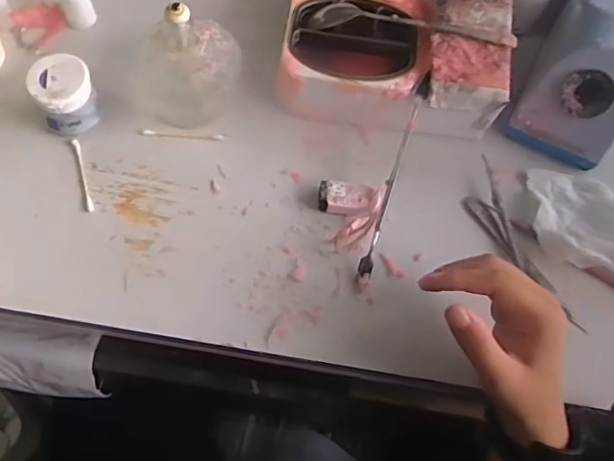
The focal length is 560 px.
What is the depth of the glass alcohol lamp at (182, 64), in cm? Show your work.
Opposite edges: (218, 23), (162, 120)
Real size ≈ 9.4 cm
Size in the image = √((218 − 162)² + (120 − 23)²) = 112 px
Depth = focal length × real size / size in the image = 560 × 9.4 / 112 = 47.0 cm
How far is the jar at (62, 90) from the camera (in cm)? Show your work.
Opposite edges: (46, 55), (84, 132)
Real size ≈ 7.4 cm
Size in the image = √((84 − 46)² + (132 − 55)²) = 86 px
Depth = focal length × real size / size in the image = 560 × 7.4 / 86 = 48.2 cm
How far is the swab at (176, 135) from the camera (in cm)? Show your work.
Opposite edges: (137, 132), (225, 138)
Real size ≈ 7.9 cm
Size in the image = √((225 − 137)² + (138 − 132)²) = 88 px
Depth = focal length × real size / size in the image = 560 × 7.9 / 88 = 50.3 cm
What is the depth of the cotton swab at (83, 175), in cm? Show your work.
Opposite edges: (74, 138), (90, 212)
Real size ≈ 6.5 cm
Size in the image = √((90 − 74)² + (212 − 138)²) = 76 px
Depth = focal length × real size / size in the image = 560 × 6.5 / 76 = 47.9 cm
